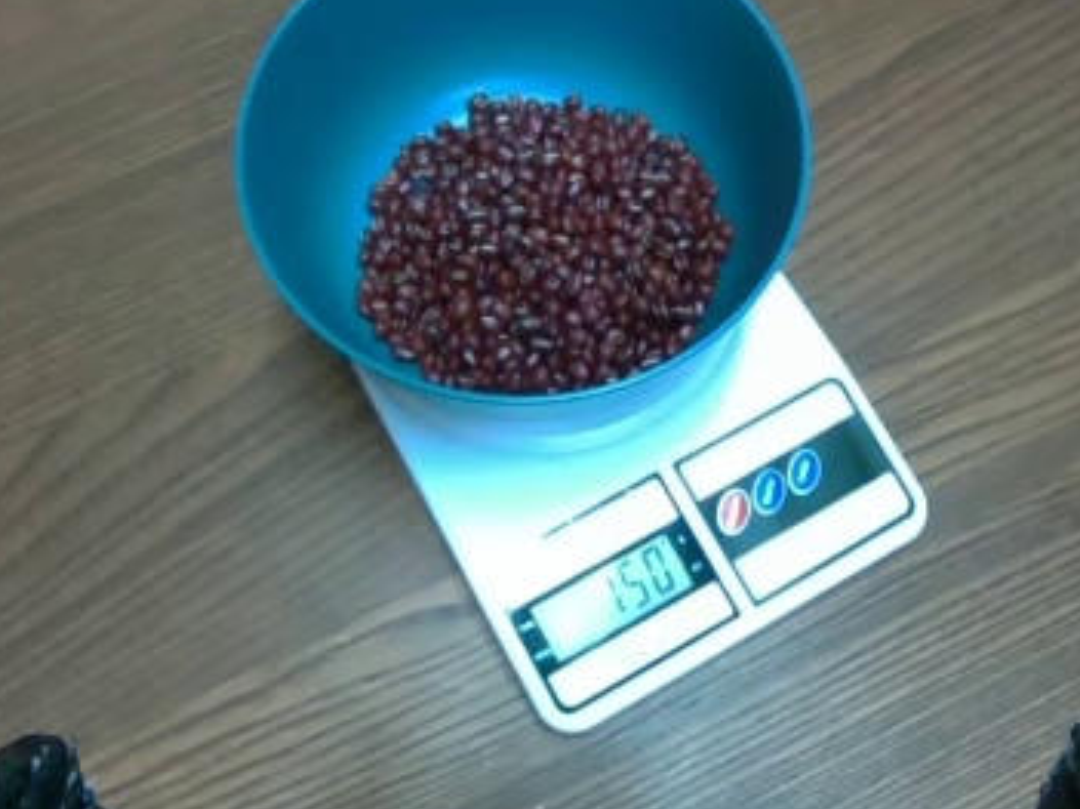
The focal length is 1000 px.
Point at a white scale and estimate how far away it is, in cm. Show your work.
Position in the image: (650, 518)
Edge pixels: (460, 559), (836, 354)
Size in pixels = √((836 - 460)² + (559 - 354)²) = 428 px
Physical size ≈ 15.0 cm
Depth = focal length × physical size / size in pixels = 1000 × 15.0 / 428 = 35.0 cm
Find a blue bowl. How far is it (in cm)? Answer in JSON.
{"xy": [543, 4], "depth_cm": 34.1}
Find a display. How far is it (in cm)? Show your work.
Position in the image: (644, 579)
Edge pixels: (546, 634), (680, 559)
Size in pixels = √((680 - 546)² + (634 - 559)²) = 154 px
Physical size ≈ 5.1 cm
Depth = focal length × physical size / size in pixels = 1000 × 5.1 / 154 = 33.1 cm
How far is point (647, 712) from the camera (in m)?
0.340
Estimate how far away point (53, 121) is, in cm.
41.3
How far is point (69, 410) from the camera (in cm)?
37.2
